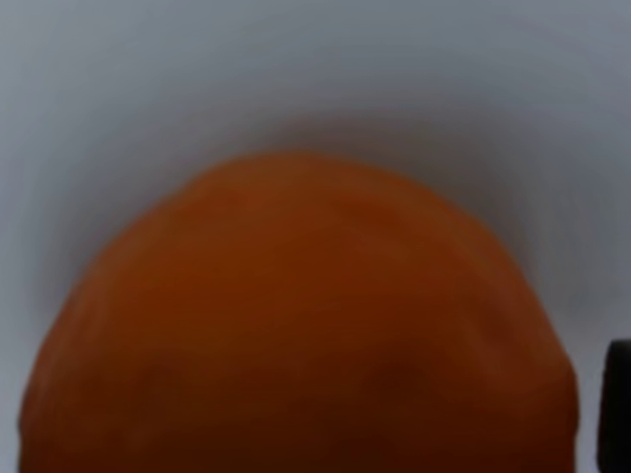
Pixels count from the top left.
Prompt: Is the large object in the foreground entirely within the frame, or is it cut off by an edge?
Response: It is cut off by the bottom edge of the frame.

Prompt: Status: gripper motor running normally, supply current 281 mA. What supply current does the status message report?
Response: 281 mA

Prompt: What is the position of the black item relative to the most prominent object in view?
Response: To its right

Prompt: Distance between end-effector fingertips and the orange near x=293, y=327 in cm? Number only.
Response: 2.8

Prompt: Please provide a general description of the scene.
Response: A rounded, dark orange object, resembling an orange, fills much of the lower part of the view. Behind it is a plain, pale grey surface with soft shadows around the object. A small part of something black is visible at the lower right edge, and the image is rather dim and blurred.

